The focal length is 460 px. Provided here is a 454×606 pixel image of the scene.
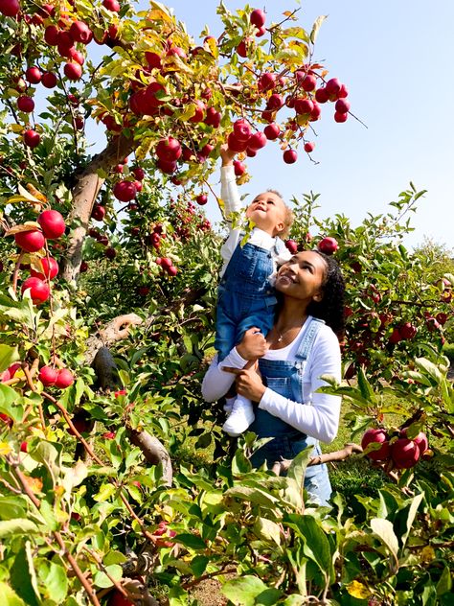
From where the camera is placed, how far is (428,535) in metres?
0.81

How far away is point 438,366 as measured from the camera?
1004 millimetres

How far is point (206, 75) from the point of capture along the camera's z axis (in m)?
1.52

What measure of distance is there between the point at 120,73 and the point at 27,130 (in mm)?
1321

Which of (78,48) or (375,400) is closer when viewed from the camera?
(375,400)

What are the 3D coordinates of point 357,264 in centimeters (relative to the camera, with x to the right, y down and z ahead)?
(88, -26, 310)

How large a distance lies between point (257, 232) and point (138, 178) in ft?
3.69

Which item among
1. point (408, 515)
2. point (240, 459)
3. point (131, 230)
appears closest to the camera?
point (408, 515)

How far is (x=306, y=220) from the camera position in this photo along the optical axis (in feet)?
11.4

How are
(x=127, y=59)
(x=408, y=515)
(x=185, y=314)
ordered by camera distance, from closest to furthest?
(x=408, y=515) → (x=127, y=59) → (x=185, y=314)

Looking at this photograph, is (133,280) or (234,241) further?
(133,280)

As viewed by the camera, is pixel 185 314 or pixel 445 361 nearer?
pixel 445 361

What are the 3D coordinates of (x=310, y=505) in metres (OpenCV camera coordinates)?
(0.20, 0.48, 1.10)

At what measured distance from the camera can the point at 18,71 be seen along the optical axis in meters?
2.74

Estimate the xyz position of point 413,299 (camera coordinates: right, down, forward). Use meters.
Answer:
(1.39, -0.03, 3.43)

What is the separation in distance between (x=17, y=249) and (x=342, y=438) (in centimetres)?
499

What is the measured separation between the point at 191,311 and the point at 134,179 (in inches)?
42.5

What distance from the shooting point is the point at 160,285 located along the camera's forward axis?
4.11 metres

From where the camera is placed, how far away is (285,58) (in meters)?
1.79

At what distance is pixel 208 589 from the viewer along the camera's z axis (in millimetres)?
2982

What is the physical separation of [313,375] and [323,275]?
1.61 ft

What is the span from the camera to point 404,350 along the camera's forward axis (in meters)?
3.68

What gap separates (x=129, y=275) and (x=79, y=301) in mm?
1367
